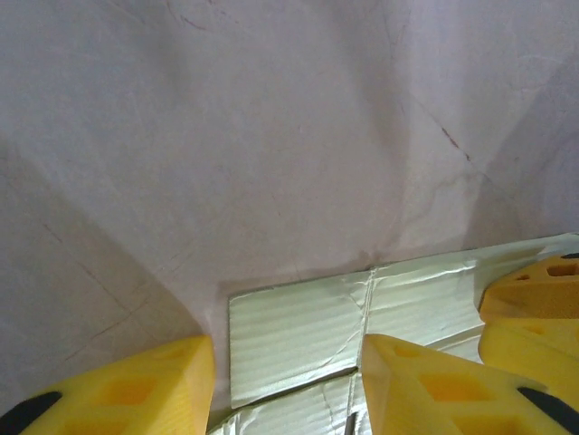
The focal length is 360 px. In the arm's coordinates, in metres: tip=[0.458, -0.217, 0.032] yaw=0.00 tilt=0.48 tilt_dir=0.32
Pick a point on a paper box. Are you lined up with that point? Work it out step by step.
Paper box: pixel (298, 331)
Going straight down, the gripper lands at: (271, 332)
Gap right in the picture ≈ 0.009 m
Gap up in the picture ≈ -0.002 m
Picture right, in the arm's axes = (cos(yaw), sin(yaw)) = (cos(0.00), sin(0.00)) = (1.000, 0.000)
Picture up, in the arm's axes = (-sin(yaw), cos(yaw)) = (0.000, 1.000)
Move = gap right · picture right + gap up · picture up = 0.009 · (1.000, 0.000) + (-0.002) · (0.000, 1.000) = (0.009, -0.002) m
Goal = tip + move = (0.458, -0.217) + (0.009, -0.002) = (0.467, -0.219) m
Distance to move = √(0.009² + (-0.002)²) = 0.009 m
Lined up (within 0.02 m)? 0.009 < 0.02, so yes
